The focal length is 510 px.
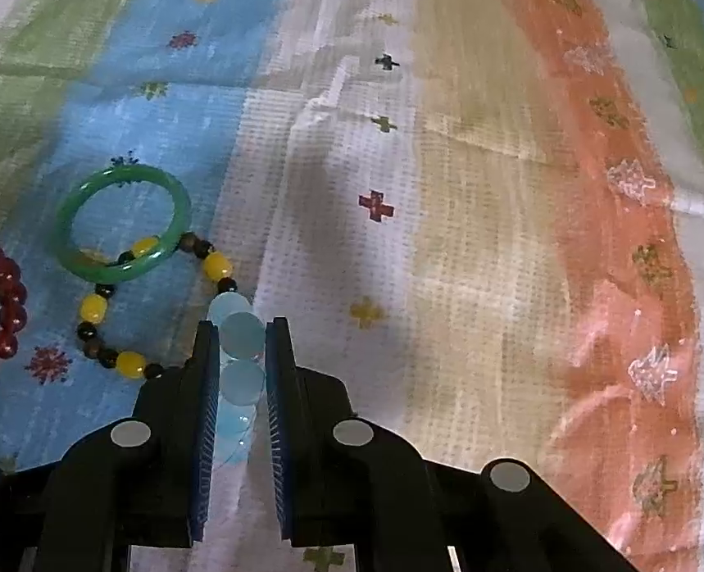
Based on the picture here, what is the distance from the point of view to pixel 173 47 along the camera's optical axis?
11.61 inches

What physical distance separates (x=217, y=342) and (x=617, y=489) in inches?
9.10

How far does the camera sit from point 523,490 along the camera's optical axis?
7.2 cm

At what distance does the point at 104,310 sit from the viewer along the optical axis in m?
0.218

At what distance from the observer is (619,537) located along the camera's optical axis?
21.7 cm

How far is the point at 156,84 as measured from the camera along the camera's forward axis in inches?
10.71

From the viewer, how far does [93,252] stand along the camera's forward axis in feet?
0.758

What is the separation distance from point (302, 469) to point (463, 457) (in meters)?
0.162

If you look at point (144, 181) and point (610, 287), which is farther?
point (610, 287)

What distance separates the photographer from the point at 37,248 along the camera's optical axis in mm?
225

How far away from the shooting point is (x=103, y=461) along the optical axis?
68mm

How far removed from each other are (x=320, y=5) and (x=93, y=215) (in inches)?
8.85

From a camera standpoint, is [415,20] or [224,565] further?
[415,20]

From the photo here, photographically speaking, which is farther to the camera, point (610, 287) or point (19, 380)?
point (610, 287)

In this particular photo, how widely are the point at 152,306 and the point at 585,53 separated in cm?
39.6

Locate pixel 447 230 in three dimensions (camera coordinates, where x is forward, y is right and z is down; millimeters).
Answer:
(264, 51, -28)

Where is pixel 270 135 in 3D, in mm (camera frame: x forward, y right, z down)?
(271, -44, -84)
